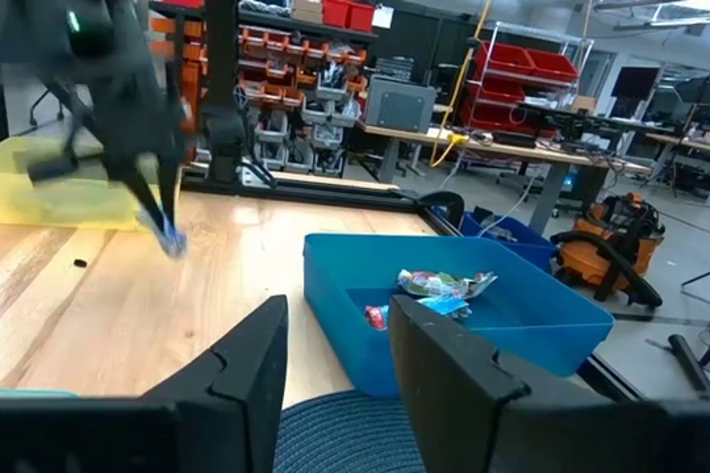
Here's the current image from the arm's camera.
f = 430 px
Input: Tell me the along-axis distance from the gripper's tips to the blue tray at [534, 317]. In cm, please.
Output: 30.8 centimeters.
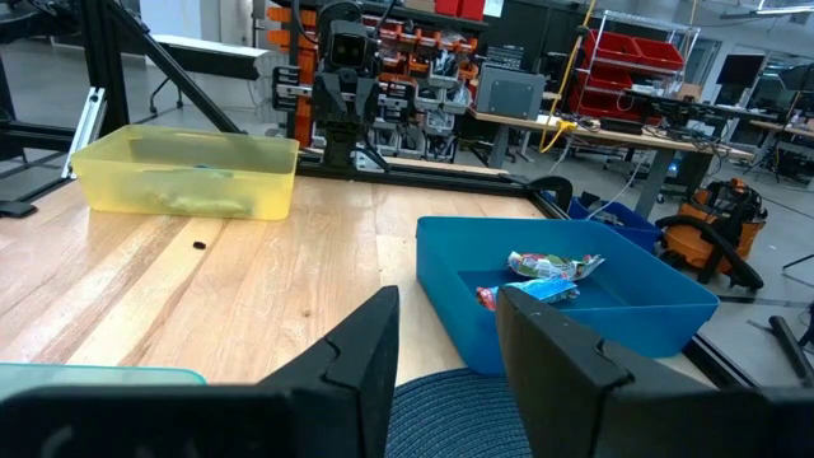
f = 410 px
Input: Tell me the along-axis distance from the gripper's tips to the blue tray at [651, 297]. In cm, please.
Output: 29.9 centimeters.
